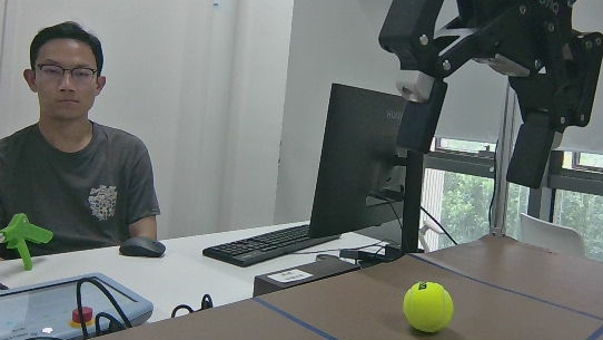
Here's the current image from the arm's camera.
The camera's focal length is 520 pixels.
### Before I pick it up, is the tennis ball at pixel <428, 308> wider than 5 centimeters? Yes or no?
yes

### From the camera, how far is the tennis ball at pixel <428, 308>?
Depth: 68.9 centimeters.

